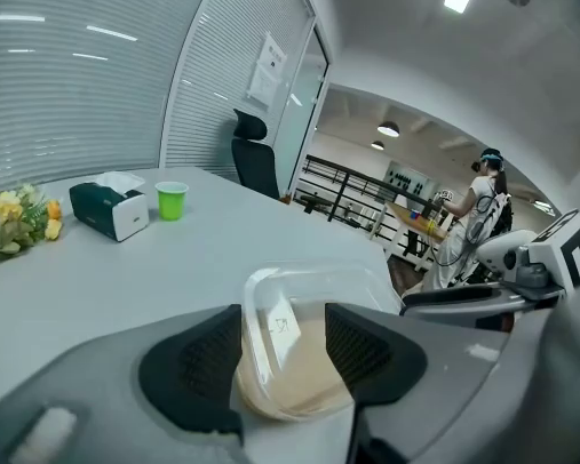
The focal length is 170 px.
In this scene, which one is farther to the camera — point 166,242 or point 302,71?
point 302,71

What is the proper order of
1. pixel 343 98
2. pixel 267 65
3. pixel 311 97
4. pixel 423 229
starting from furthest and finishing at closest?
pixel 343 98, pixel 311 97, pixel 423 229, pixel 267 65

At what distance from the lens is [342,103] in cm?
334.0

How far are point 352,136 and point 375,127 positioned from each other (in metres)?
0.57

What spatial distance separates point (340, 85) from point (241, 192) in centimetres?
250.3

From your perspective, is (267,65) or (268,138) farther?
(268,138)

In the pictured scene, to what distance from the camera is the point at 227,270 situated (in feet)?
0.94

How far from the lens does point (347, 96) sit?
127.49 inches

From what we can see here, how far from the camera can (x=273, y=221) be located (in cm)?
52.3

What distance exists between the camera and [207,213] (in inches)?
17.28

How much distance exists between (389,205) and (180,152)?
2.14 meters

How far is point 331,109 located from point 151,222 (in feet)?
14.62

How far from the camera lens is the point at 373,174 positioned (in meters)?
3.71

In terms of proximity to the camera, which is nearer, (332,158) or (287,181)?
(287,181)

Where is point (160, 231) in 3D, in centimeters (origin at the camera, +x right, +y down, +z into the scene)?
(-26.8, 0.1, 30.7)

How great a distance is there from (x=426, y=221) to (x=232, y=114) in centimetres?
214.9

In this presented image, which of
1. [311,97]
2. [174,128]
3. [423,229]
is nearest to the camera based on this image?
[174,128]

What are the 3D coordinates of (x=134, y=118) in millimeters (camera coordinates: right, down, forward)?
(-604, -441, 445)

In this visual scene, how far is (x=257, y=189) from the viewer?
3.282 feet

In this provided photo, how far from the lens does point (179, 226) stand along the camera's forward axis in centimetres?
34.3

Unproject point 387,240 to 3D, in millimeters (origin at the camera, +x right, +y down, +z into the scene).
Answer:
(1641, 156, 2732)

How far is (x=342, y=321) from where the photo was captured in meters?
0.08

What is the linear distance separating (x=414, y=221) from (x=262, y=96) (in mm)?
1703
